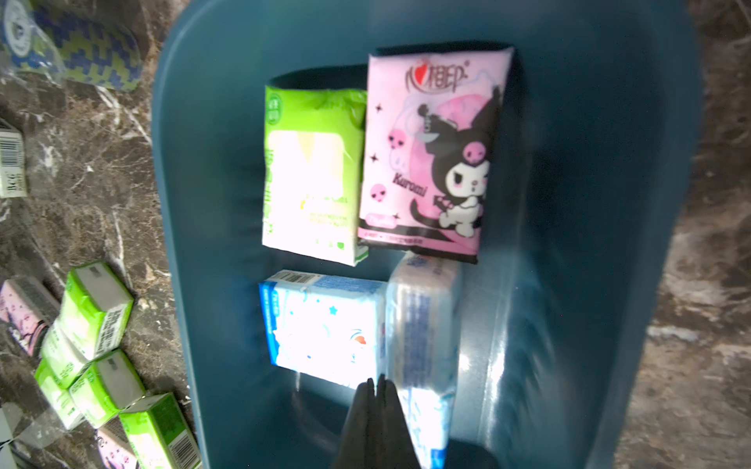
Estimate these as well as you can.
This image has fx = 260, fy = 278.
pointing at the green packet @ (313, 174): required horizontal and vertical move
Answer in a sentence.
In the wrist camera view, aligning the jaws with the green packet @ (313, 174) takes a move of 1.1 in left and 2.4 in up.
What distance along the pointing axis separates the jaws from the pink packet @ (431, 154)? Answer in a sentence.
Counting only the direction the gripper points, the pink packet @ (431, 154) is ahead of the jaw tips by 1.5 in.
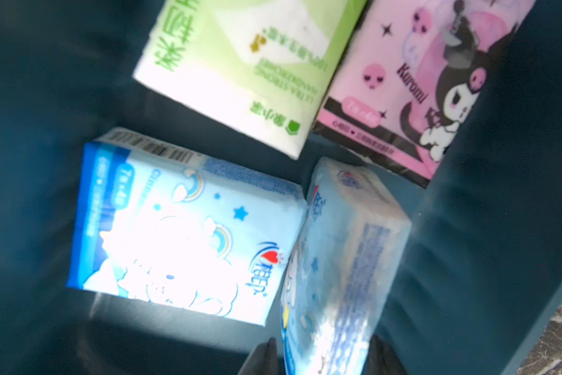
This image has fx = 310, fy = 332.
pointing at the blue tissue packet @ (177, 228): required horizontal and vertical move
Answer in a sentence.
In the wrist camera view, aligning the jaws with the blue tissue packet @ (177, 228) takes a move of 1.9 in left and 1.0 in up.
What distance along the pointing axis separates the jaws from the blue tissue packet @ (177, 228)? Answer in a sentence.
Counting only the direction the gripper points, the blue tissue packet @ (177, 228) is ahead of the jaw tips by 0.9 in.
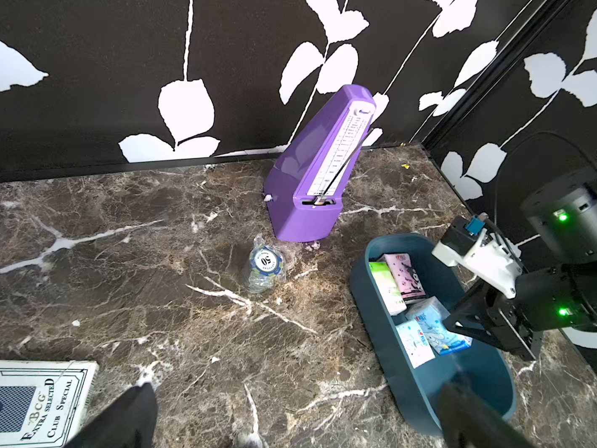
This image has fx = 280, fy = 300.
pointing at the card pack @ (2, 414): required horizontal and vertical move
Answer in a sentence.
In the wrist camera view, aligning the jaws with the card pack @ (2, 414) takes a move of 8.9 in left and 4.7 in down.
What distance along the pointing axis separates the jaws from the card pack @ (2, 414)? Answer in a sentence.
Counting only the direction the gripper points, the card pack @ (2, 414) is ahead of the jaw tips by 2.8 in.
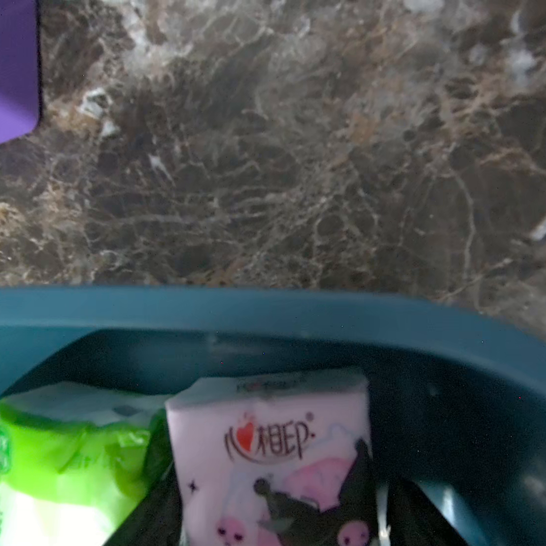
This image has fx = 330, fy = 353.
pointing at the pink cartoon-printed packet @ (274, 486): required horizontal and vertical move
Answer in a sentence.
In the wrist camera view, aligning the jaws with the pink cartoon-printed packet @ (274, 486) takes a move of 0.1 in left and 0.9 in up.
